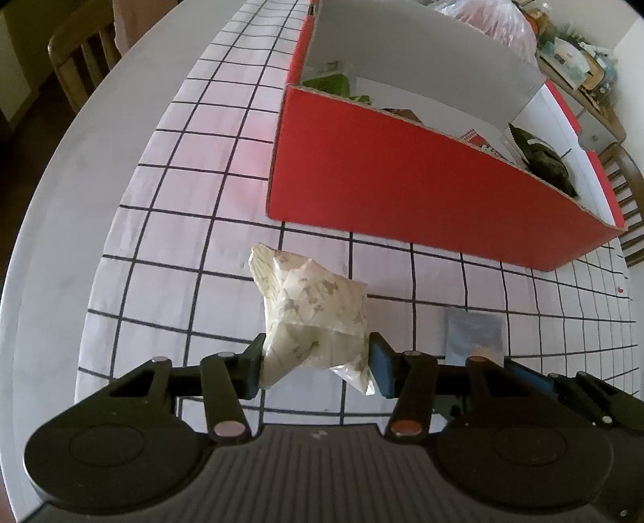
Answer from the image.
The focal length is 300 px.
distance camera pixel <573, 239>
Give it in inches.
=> 6.7 in from the camera.
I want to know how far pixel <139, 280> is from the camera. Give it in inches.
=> The camera is 6.6 in from pixel <139, 280>.
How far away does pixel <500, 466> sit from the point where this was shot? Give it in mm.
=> The depth is 41 mm.
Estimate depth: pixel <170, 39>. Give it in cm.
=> Approximately 26.7 cm.
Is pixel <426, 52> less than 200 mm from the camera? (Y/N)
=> N.
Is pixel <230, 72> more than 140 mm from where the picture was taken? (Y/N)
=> Y.
